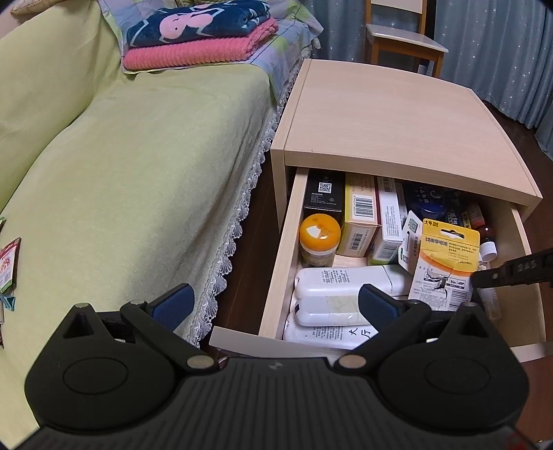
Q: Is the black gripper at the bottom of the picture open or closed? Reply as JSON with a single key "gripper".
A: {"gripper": "open"}
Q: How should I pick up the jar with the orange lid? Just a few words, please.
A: Grip its sides, keep it upright
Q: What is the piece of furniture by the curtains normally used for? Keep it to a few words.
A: Sitting on
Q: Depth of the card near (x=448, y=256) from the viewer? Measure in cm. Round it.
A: 25
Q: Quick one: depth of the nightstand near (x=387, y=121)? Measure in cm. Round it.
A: 32
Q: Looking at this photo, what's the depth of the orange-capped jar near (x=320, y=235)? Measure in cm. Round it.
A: 27
